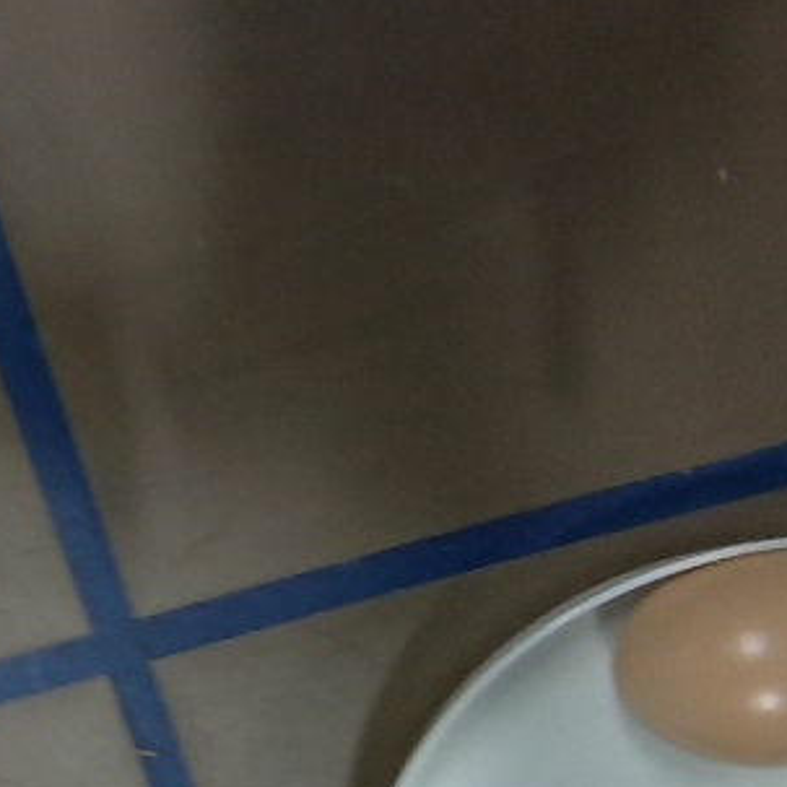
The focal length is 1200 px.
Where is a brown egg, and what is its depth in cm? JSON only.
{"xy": [780, 655], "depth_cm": 22.5}
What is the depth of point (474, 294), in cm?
23.5
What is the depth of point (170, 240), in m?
0.229
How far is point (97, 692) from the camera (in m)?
0.260
